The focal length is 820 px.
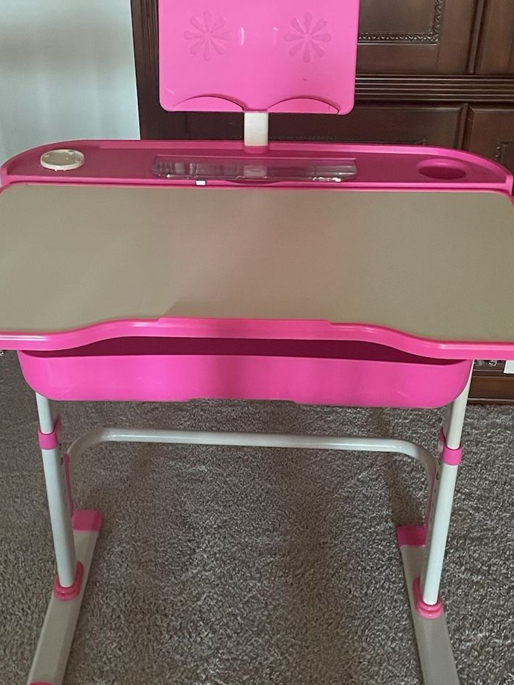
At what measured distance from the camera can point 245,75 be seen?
1.25m

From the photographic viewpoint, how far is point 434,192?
124 centimetres

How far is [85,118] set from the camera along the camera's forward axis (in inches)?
89.2

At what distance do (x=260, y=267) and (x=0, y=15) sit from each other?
1508 millimetres

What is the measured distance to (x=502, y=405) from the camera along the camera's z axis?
2.03 meters

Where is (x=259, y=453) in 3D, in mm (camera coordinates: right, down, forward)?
(6, 248, 1856)

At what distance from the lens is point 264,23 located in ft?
4.00

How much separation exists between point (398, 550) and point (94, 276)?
0.92 metres

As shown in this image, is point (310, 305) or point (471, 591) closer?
point (310, 305)

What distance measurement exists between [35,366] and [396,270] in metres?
0.47

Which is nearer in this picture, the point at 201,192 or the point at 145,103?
the point at 201,192

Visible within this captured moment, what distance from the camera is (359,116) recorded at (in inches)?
65.1

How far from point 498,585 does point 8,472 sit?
3.38 ft

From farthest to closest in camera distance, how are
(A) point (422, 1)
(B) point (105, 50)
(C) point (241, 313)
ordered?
(B) point (105, 50)
(A) point (422, 1)
(C) point (241, 313)

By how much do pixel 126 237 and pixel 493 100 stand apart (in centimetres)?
90

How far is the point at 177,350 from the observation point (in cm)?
109

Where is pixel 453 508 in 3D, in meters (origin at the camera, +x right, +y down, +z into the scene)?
(0.41, 0.34, 1.73)

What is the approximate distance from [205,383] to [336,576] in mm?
664

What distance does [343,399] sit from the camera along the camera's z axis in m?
1.09

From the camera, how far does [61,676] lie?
53.0 inches

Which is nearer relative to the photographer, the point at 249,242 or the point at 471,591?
the point at 249,242

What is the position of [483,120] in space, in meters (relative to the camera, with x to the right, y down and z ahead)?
(0.45, -0.44, 1.65)

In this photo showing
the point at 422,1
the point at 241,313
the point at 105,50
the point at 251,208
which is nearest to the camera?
the point at 241,313
